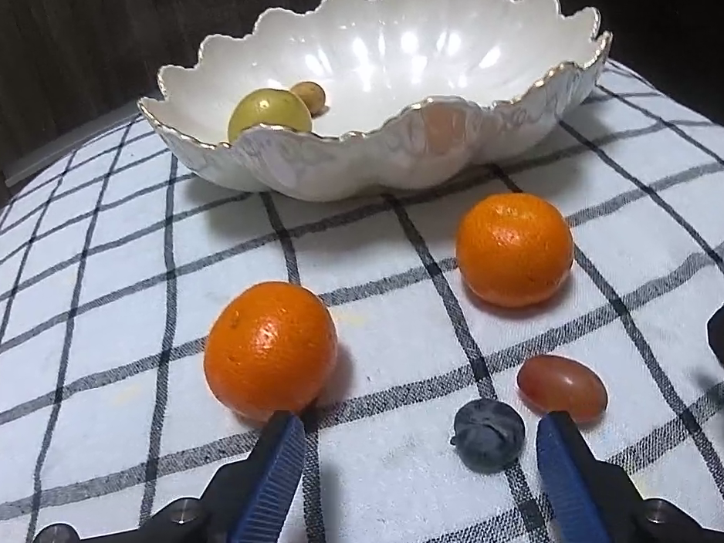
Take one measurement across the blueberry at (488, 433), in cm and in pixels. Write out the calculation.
Actual span ≈ 2.2 cm
Edges: (482, 472), (494, 400)
Apparent span = √((494 - 482)² + (472 - 400)²) = 73 px
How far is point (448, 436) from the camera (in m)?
0.144
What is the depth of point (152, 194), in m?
0.274
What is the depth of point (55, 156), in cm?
56.9
